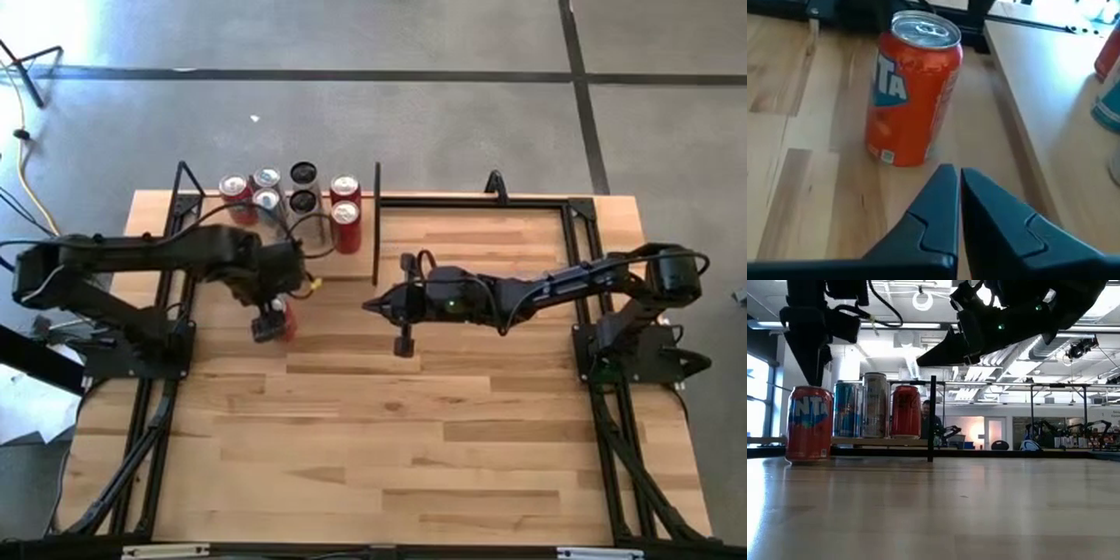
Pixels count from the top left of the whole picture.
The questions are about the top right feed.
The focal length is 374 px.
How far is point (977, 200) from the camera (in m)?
0.08
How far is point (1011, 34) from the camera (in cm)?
48.1
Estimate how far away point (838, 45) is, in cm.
45.6
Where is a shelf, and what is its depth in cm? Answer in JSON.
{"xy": [1051, 116], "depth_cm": 35.9}
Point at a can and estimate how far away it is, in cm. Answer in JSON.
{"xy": [914, 87], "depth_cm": 26.9}
